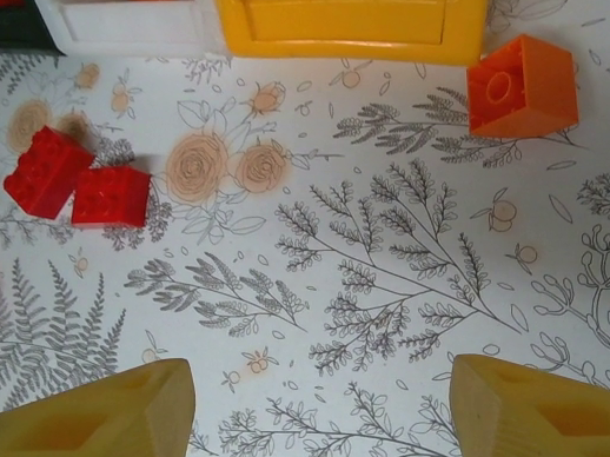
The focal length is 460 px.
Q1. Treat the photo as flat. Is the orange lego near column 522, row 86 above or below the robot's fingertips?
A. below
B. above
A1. B

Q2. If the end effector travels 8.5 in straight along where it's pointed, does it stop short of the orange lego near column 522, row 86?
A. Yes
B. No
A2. B

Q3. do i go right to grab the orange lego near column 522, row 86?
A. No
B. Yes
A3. B

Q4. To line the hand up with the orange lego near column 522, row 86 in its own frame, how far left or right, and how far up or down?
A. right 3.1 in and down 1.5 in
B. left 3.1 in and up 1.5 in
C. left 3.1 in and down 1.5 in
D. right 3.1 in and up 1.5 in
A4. D

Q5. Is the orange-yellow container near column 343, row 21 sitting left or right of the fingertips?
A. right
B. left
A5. A

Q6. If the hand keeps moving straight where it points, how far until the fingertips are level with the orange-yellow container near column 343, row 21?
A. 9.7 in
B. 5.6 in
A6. B

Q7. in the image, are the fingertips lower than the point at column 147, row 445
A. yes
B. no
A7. B

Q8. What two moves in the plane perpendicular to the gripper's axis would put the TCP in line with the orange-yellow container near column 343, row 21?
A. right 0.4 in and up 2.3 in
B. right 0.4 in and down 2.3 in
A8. A

